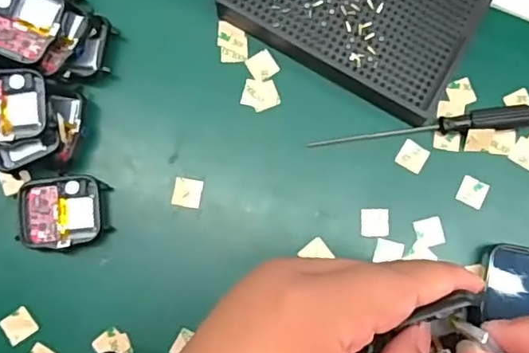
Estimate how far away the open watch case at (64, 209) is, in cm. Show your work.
Endpoints: (18, 213), (107, 213)
Real size ≈ 4.9 cm
Size in pixels = 107 − 18 = 89 px
Focal length ≈ 580 px
Distance = focal length × real size ÷ size in pixels = 580 × 4.9 ÷ 89 = 31.9 cm
